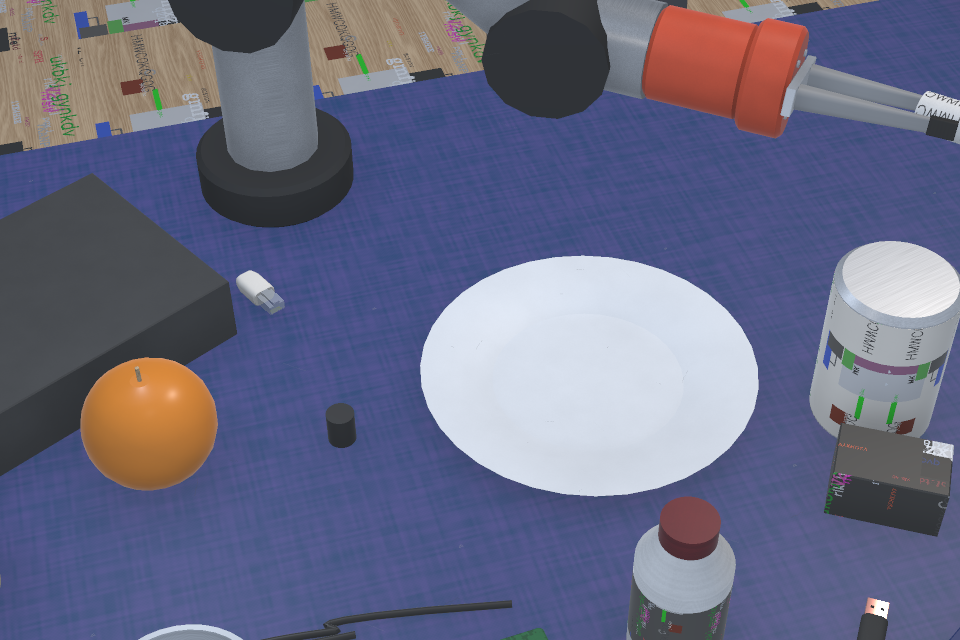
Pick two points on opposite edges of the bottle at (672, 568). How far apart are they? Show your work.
Actual span ≈ 5.0 cm
Endpoints: (633, 565), (733, 575)
Apparent span = √((733 - 633)² + (575 - 565)²) = 100 px
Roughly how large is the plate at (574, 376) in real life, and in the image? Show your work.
Actual span ≈ 20.9 cm
Endpoints: (421, 376), (757, 376)
Apparent span = 757 - 421 = 336 px
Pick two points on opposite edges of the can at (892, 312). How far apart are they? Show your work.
Actual span ≈ 11.0 cm
Endpoints: (870, 427), (907, 243)
Apparent span = √((907 - 870)² + (427 - 243)²) = 188 px
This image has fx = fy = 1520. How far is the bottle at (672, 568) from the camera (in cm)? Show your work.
Distance from the camera = focal length × actual span / apparent span = 1520 × 5.0 / 100 = 76.0 cm
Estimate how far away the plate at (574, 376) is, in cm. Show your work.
Distance from the camera = focal length × actual span / apparent span = 1520 × 20.9 / 336 = 94.5 cm
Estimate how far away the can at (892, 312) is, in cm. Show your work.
Distance from the camera = focal length × actual span / apparent span = 1520 × 11.0 / 188 = 88.9 cm
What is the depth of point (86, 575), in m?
0.86
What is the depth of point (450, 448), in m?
0.93
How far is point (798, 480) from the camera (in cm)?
90.7
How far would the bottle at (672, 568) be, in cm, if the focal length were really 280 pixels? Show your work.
Distance from the camera = focal length × actual span / apparent span = 280 × 5.0 / 100 = 14.0 cm
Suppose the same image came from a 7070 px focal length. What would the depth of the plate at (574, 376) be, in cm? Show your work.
Distance from the camera = focal length × actual span / apparent span = 7070 × 20.9 / 336 = 439.8 cm
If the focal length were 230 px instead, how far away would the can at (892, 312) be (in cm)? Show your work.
Distance from the camera = focal length × actual span / apparent span = 230 × 11.0 / 188 = 13.5 cm
